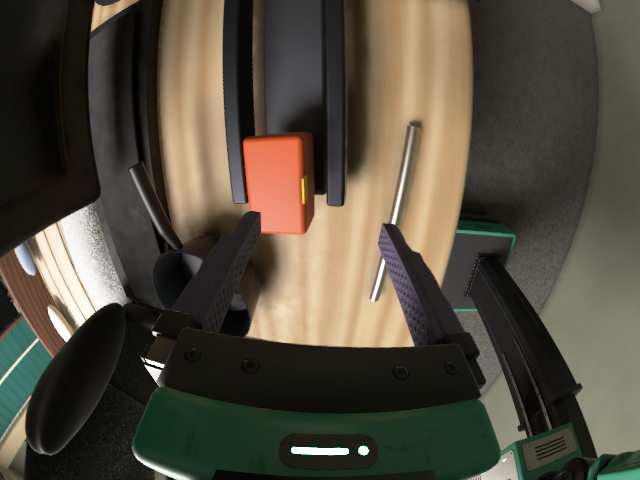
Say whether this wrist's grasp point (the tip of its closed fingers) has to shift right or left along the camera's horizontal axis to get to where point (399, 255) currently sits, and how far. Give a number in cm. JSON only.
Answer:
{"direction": "right", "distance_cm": 4.1}

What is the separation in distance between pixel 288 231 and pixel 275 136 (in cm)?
9.4

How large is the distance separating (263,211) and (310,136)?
0.090 metres

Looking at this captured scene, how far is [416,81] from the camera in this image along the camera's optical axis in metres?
0.245

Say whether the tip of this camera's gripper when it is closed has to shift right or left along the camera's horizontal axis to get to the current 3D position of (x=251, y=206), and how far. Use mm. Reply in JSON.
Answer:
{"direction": "left", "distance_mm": 70}

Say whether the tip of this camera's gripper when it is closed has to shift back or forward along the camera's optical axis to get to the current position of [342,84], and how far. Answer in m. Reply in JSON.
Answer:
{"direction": "forward", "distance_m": 0.042}

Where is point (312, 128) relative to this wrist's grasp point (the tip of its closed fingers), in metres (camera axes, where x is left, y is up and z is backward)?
(0.009, 0.121, -0.103)

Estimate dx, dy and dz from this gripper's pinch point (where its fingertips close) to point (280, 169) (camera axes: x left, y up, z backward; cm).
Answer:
(3.7, 5.7, -5.4)

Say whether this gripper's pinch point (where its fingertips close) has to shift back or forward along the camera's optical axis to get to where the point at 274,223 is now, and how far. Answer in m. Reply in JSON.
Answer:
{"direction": "forward", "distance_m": 0.080}

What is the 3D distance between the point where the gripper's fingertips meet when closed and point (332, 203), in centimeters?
10.4

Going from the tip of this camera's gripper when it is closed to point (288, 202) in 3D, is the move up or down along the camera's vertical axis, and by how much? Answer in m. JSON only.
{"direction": "up", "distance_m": 0.028}

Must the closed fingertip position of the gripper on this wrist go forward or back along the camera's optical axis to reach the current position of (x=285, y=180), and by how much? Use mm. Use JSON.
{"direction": "forward", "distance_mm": 58}

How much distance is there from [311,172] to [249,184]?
0.065 meters

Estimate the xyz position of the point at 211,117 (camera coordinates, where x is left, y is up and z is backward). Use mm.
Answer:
(153, 173, -302)

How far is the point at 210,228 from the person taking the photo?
1.263 ft

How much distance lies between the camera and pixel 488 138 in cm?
85.2

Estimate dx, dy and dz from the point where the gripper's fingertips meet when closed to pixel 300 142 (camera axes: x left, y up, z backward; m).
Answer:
(0.018, 0.078, -0.042)

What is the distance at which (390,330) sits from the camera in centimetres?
42.4

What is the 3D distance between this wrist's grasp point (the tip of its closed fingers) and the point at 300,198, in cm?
7.4

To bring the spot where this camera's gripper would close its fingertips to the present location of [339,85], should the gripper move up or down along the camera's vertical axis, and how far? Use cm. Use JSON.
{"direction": "up", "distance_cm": 14.1}
